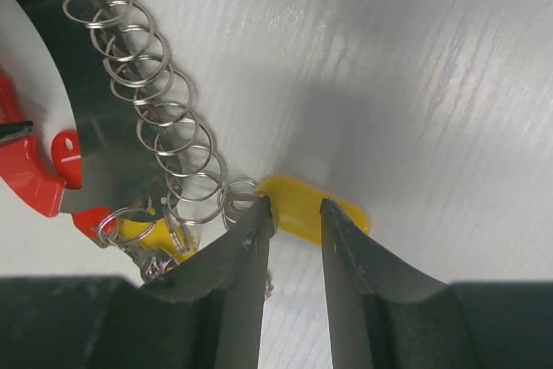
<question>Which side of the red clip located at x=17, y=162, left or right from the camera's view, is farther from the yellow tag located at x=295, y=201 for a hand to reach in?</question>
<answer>left</answer>
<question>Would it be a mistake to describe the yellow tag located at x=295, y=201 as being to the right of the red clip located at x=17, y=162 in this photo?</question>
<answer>no</answer>
